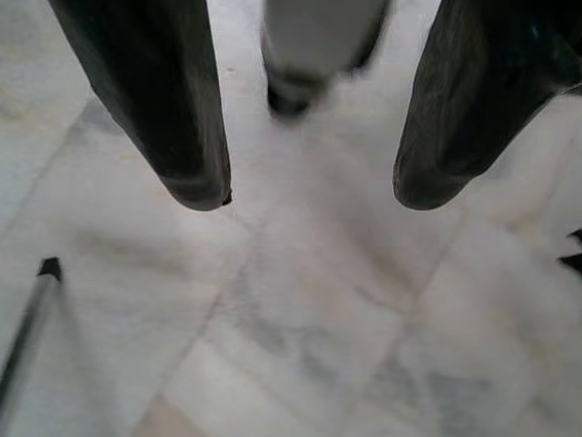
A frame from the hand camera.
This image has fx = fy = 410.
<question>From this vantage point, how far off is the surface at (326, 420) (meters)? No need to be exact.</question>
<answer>0.65 meters.</answer>
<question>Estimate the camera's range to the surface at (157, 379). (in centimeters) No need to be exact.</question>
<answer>63 centimeters.</answer>
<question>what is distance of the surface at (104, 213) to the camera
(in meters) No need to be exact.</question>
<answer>0.62 meters.</answer>
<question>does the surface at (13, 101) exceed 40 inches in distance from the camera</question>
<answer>Nope.</answer>
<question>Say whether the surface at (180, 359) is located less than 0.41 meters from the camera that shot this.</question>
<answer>Nope.</answer>
